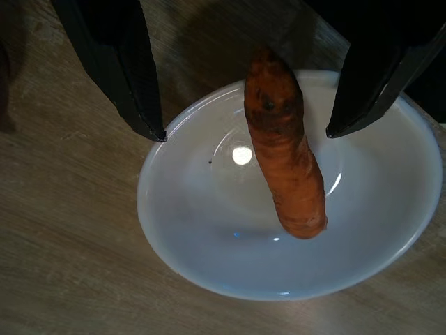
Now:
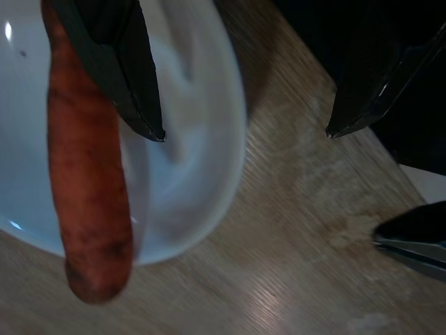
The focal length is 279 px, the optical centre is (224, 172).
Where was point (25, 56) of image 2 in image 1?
[211, 163]
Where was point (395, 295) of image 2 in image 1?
out of view
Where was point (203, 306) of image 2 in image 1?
[329, 304]
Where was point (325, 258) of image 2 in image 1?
[434, 248]
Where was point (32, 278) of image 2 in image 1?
[176, 318]
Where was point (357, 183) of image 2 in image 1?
out of view
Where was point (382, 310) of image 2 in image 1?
out of view
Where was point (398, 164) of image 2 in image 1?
out of view
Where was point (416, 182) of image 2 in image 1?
out of view
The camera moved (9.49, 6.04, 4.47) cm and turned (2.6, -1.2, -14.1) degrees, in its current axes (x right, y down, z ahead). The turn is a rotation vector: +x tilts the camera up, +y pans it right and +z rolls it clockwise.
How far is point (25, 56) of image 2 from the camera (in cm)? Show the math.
In image 1: (211, 163)
Lens distortion: small
Corrected for the turn = (211, 163) rotated by (-2.6, 1.2, 14.1) degrees = (218, 173)
Disparity in x = 218 − 25 = 193 px
Pixels from centre = 218 − 224 = -6 px
Depth = (focal length × move right − pixels from centre × move ahead) ÷ disparity = (279 × 9.49 − (-6) × 4.47) ÷ 193 = (2647.71 − (-26.82)) ÷ 193 = 2674.53 ÷ 193 = 13.9 cm
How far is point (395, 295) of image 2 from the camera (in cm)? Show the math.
In image 1: out of view, so can't triangulate
Depth by eye ≈ 19.1 cm
